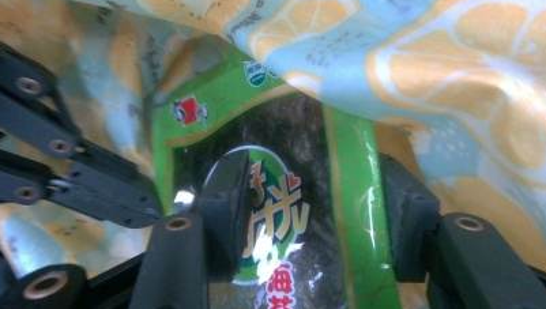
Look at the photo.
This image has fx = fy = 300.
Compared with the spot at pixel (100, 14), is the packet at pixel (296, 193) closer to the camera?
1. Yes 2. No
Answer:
1. Yes
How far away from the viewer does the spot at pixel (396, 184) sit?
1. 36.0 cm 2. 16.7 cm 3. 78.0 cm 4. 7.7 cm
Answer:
4. 7.7 cm
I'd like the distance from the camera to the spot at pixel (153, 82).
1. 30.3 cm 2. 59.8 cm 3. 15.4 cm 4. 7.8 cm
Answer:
3. 15.4 cm
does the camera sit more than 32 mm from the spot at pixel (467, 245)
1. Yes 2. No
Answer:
1. Yes
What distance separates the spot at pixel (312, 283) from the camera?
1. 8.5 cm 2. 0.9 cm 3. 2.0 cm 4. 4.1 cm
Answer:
1. 8.5 cm
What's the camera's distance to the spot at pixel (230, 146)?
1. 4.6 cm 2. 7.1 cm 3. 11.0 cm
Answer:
3. 11.0 cm
